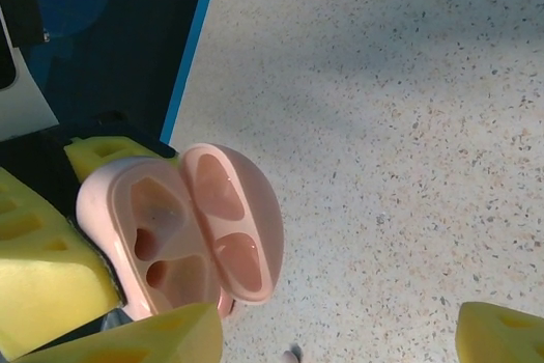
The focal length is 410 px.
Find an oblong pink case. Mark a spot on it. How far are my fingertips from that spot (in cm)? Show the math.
Where the fingertips would meet: at (338, 321), depth ≈ 9.3 cm
Oblong pink case: at (191, 233), depth ≈ 10.4 cm
Forward = object depth − fingertip depth = 10.4 − 9.3 = 1.1 cm
Right of the fingertips ≈ -3.8 cm
Down from the fingertips ≈ -1.8 cm
Straight-line distance = √(forward² + right² + down²) = √(1.1² + (-3.8)² + (-1.8)²) = 4.3 cm
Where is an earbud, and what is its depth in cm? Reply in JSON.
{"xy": [290, 361], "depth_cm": 32.8}
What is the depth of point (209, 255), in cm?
10.8
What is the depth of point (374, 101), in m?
0.320
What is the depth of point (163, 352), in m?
0.068
